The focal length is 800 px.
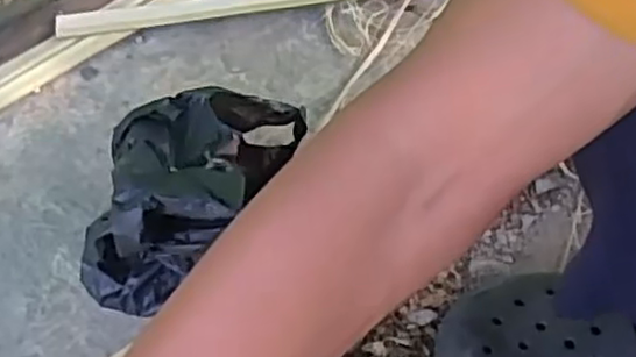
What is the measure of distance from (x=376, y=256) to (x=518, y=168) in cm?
6.2

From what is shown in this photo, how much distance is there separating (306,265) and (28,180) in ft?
1.75

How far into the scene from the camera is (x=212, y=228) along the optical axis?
0.57m

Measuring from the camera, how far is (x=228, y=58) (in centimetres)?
81.7

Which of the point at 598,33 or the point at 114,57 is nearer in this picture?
the point at 598,33

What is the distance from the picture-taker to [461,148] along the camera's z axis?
0.27 metres

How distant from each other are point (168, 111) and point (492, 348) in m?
0.32

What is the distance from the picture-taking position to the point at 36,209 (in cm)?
73.8

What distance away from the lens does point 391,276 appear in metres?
0.30

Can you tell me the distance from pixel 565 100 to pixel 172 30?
0.63 m

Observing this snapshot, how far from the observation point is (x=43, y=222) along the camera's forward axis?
2.399 ft

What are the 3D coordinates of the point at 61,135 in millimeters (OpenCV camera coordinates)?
(-250, -42, 777)

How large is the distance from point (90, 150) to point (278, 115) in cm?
20.5

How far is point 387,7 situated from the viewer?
820 millimetres

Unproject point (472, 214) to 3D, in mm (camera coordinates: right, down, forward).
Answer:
(57, 13, 294)

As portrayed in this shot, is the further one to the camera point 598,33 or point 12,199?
point 12,199

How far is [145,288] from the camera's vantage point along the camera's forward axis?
25.75 inches

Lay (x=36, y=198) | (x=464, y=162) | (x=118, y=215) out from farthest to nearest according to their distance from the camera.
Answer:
1. (x=36, y=198)
2. (x=118, y=215)
3. (x=464, y=162)

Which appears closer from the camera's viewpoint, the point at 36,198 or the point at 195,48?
the point at 36,198

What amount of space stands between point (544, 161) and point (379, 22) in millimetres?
567

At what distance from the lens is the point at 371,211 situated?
0.29m

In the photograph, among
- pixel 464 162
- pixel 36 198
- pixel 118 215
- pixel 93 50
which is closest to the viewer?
pixel 464 162

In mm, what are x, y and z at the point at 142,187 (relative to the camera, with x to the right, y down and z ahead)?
(-125, 7, 568)
